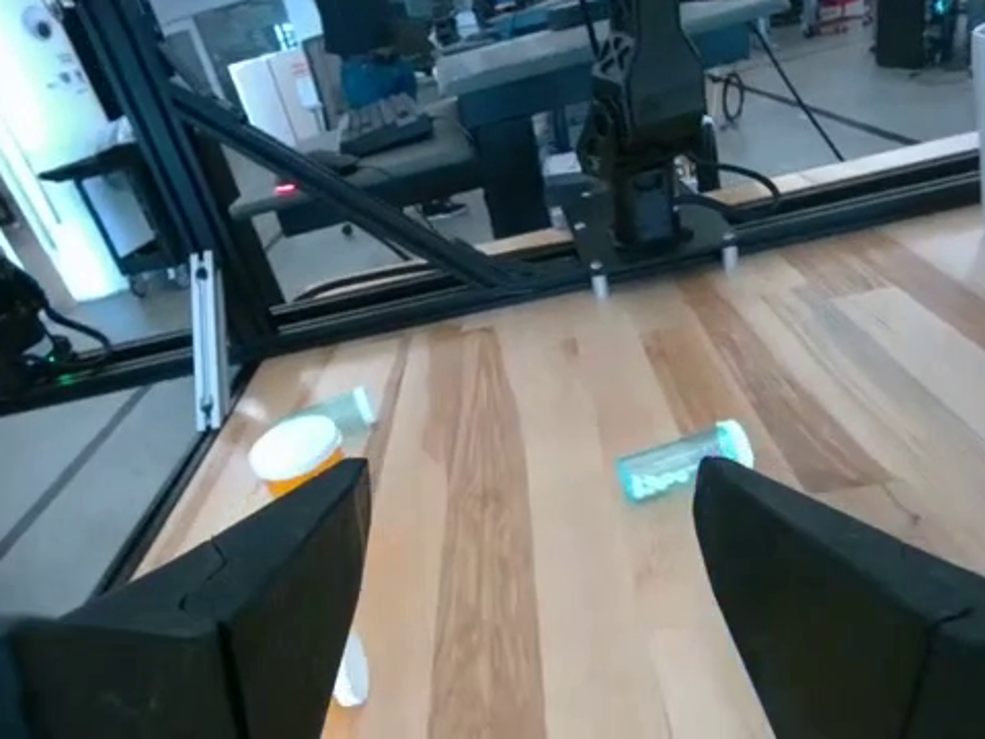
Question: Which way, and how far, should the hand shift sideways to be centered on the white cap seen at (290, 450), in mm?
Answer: 103 millimetres left.

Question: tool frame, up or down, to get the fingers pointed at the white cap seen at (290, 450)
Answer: Down.

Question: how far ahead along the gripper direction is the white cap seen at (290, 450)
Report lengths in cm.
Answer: 19.9 centimetres.

